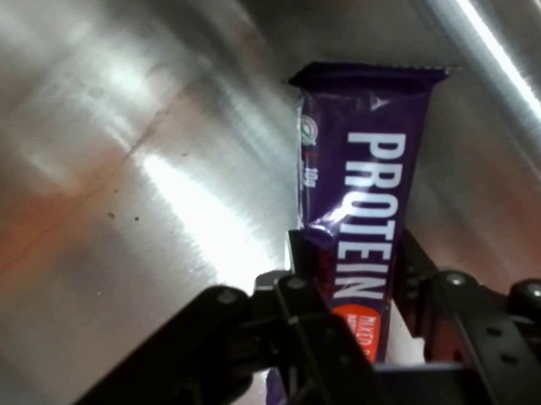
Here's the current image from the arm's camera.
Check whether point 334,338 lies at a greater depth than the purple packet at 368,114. No.
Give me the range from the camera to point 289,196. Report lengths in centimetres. Looks like 16.9 cm.
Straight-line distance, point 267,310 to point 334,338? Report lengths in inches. Roughly 1.3 in.
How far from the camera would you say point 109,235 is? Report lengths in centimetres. That's 18.5 cm.
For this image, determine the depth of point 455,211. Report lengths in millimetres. Depth: 161 mm.
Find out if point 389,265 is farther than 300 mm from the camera No.
